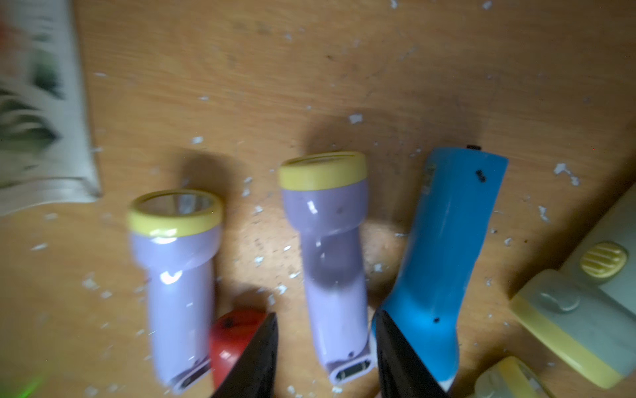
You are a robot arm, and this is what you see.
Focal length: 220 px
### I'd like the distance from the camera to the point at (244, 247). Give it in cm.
15.7 cm

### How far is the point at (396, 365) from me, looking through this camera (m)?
0.072 m

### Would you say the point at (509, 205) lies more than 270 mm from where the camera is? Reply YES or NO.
NO

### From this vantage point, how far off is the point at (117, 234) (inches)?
6.5 in

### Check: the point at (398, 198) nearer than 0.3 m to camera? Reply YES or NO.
YES

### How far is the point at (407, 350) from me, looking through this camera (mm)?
74 mm

